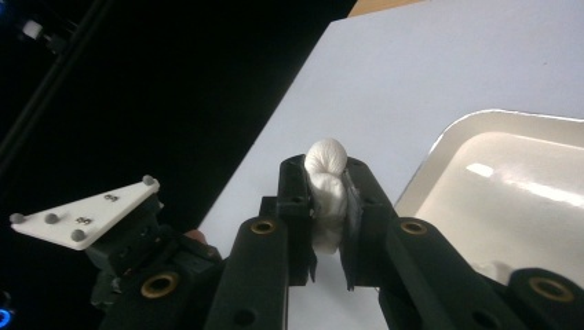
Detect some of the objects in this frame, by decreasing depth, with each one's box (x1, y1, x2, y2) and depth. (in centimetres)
1. white tray: [395, 110, 584, 286]; 19.1 cm
2. white triangular marker plate: [12, 180, 160, 250]; 16.0 cm

